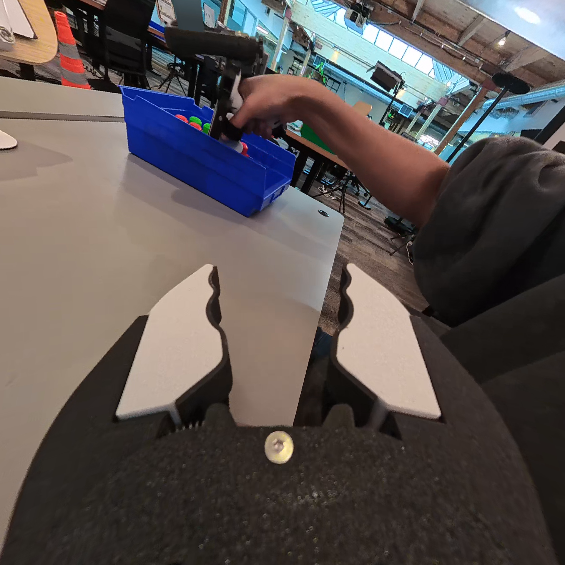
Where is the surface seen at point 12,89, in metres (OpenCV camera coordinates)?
(-0.513, -0.366, 0.450)

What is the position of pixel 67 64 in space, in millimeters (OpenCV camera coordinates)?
(-1211, -1229, 1333)

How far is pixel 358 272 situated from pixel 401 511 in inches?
3.48

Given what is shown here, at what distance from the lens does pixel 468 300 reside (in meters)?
0.32

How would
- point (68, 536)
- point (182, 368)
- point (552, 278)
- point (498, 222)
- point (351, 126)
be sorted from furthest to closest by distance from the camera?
point (351, 126), point (498, 222), point (552, 278), point (182, 368), point (68, 536)

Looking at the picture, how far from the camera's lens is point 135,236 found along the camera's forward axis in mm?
303

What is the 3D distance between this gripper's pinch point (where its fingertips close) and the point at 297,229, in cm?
39.0

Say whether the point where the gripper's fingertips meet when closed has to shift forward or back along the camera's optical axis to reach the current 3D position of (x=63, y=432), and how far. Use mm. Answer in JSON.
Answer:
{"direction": "back", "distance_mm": 88}

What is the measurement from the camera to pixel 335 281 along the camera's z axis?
1837mm

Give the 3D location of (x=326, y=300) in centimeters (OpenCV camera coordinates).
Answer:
(29.7, 12.1, 160.9)

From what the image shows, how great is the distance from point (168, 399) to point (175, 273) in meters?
0.25

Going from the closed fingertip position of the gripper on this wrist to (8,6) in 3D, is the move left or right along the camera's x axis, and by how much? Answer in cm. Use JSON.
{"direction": "left", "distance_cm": 30.2}

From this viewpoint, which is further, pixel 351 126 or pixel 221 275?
pixel 351 126

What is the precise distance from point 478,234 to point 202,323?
0.37 m

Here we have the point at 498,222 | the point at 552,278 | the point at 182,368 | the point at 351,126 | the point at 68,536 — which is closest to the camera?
the point at 68,536

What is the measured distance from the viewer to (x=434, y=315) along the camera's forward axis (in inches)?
14.44

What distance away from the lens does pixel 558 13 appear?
2.56 m

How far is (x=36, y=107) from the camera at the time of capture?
439 mm

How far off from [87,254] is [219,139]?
0.28m

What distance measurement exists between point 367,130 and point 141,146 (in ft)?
1.31

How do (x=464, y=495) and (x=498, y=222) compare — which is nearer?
(x=464, y=495)

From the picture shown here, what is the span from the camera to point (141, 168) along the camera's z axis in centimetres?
43.3

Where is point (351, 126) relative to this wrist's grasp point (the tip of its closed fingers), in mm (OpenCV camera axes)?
(105, -228, 217)

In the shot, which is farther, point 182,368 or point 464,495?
point 182,368

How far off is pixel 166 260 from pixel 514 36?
23.012 feet

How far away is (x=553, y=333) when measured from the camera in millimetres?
207

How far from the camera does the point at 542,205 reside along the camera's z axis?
0.25 metres
